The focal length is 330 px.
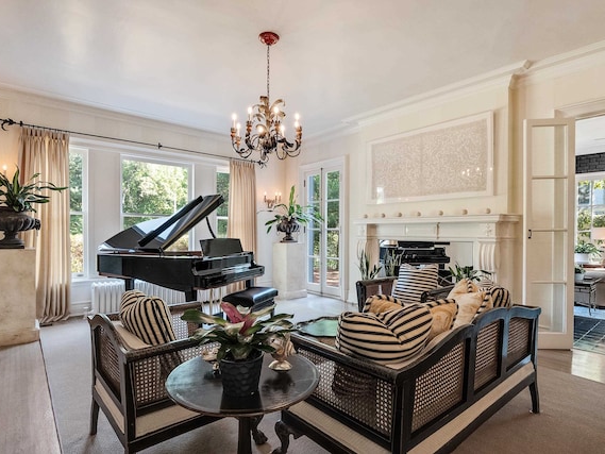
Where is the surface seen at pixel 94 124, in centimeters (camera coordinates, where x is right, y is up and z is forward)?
(-297, 146, 463)

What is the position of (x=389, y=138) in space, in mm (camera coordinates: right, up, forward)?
(1258, 1281, 4871)

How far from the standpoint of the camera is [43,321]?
162 inches

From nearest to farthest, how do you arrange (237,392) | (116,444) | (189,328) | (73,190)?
1. (237,392)
2. (116,444)
3. (189,328)
4. (73,190)

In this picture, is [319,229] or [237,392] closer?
[237,392]

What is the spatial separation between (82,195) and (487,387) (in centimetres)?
522

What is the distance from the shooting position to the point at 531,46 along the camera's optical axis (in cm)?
320

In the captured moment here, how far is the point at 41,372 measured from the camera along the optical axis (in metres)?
2.81

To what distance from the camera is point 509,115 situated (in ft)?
12.4

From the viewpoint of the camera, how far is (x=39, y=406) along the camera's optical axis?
2.28 m

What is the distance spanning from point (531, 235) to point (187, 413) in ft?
12.1

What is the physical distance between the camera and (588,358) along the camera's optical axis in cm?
331

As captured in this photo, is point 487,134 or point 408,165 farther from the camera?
point 408,165

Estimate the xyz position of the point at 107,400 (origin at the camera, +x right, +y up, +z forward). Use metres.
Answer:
(-1.04, -0.93, 1.74)

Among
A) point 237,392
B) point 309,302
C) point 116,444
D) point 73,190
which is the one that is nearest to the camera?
point 237,392

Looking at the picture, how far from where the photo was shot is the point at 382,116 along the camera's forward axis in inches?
195

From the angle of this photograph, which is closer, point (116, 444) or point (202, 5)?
point (116, 444)

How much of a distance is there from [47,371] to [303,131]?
4856 mm

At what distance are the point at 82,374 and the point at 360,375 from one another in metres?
2.59

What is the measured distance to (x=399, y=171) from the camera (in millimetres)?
4790

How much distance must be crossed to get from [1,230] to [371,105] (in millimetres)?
4720

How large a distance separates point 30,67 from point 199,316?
391 cm

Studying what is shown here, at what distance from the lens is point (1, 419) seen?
2.10 m
